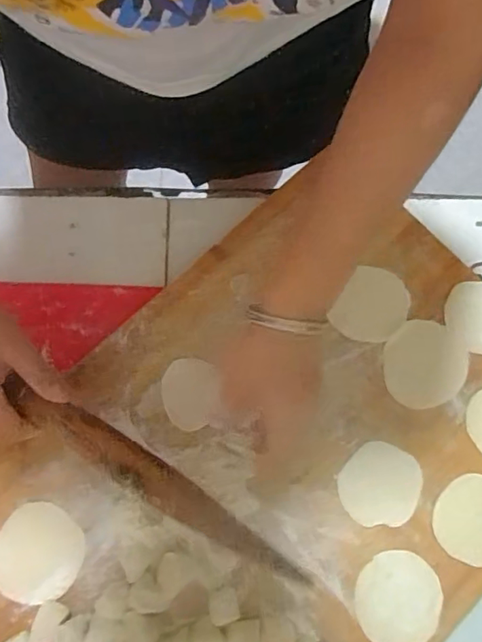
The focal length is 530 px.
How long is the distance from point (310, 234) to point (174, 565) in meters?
0.283

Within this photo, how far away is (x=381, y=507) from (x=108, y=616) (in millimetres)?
233

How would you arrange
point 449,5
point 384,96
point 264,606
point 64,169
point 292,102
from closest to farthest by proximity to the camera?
point 449,5 < point 384,96 < point 264,606 < point 292,102 < point 64,169

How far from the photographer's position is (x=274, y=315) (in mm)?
378

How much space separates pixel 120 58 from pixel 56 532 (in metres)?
0.398

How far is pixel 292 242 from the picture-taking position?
14.83 inches

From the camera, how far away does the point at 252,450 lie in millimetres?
459

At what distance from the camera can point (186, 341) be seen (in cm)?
47.2

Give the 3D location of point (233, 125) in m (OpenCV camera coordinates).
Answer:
(-0.009, -0.236, 0.628)

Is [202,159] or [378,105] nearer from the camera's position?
[378,105]

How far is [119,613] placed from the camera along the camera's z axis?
16.60 inches

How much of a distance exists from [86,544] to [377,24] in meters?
0.568

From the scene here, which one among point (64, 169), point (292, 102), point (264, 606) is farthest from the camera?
point (64, 169)

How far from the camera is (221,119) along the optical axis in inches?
24.62

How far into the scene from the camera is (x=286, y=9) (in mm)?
318

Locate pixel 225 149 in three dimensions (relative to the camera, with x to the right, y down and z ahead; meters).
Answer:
(-0.019, -0.209, 0.637)

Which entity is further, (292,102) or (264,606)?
(292,102)

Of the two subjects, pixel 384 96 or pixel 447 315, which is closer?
pixel 384 96

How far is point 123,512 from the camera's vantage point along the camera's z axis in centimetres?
44.1

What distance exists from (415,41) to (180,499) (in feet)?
1.116

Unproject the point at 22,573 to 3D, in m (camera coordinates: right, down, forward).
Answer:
(-0.175, 0.203, 0.439)

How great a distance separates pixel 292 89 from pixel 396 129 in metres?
0.310

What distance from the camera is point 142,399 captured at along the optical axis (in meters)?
0.466
